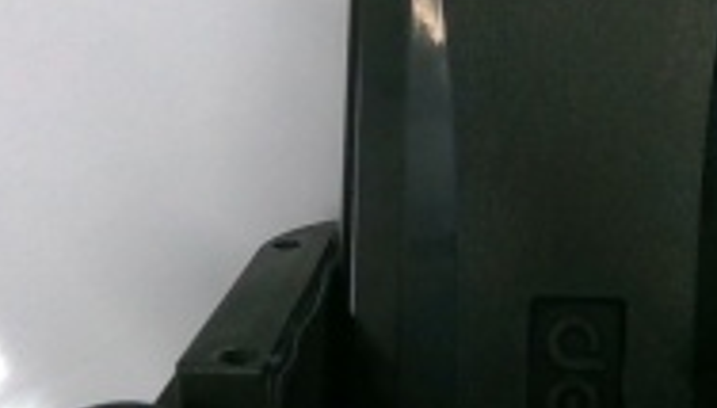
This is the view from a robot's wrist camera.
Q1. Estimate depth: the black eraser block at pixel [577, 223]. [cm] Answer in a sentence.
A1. From the viewpoint of this photo, the black eraser block at pixel [577, 223] is 7.5 cm away.

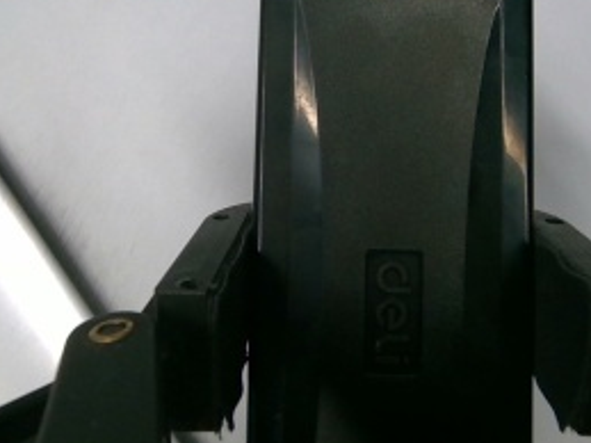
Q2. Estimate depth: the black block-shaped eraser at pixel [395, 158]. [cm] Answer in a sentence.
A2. From the viewpoint of this photo, the black block-shaped eraser at pixel [395, 158] is 7.6 cm away.

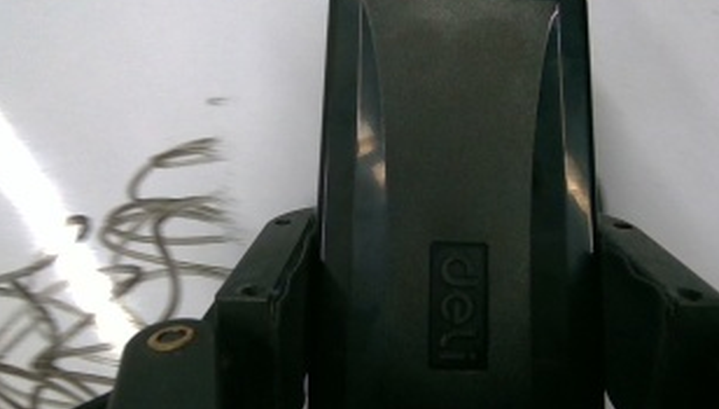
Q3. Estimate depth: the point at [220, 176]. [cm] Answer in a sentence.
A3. From the viewpoint of this photo, the point at [220, 176] is 11.9 cm away.

